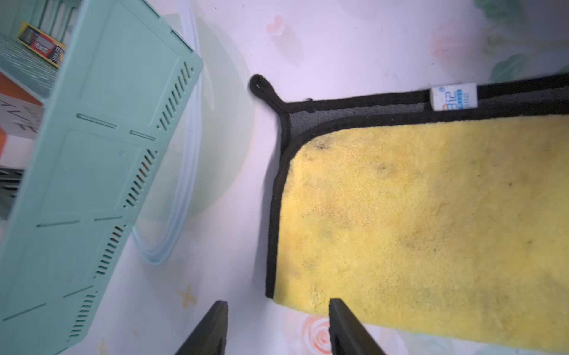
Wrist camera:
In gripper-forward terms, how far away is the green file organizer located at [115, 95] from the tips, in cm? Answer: Around 8.7 centimetres forward.
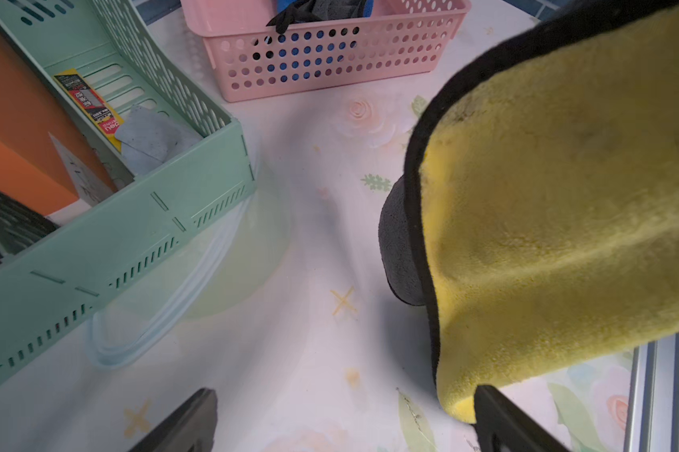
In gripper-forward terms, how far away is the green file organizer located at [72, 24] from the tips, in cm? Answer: Around 28.7 centimetres forward.
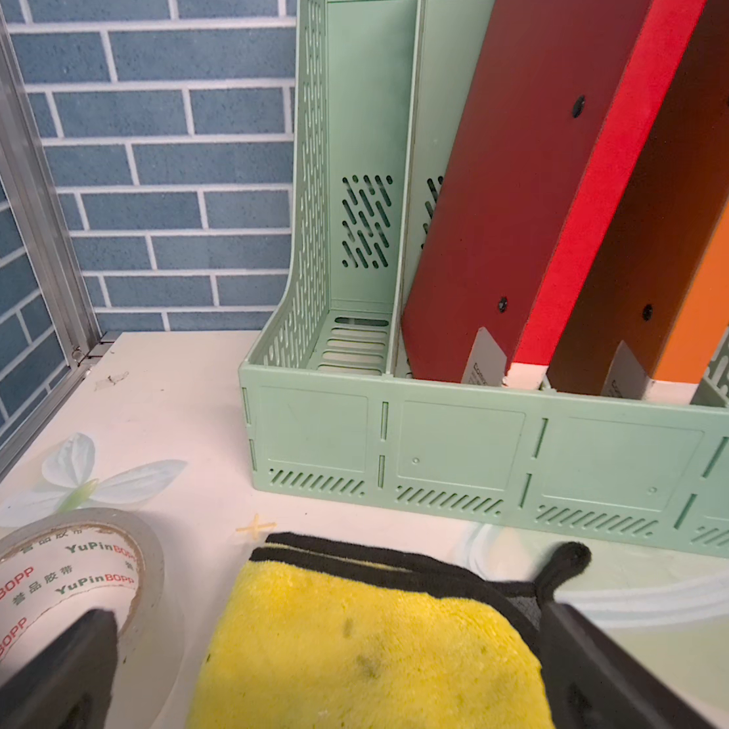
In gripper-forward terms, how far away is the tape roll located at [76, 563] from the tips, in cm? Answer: Around 9.3 centimetres forward.
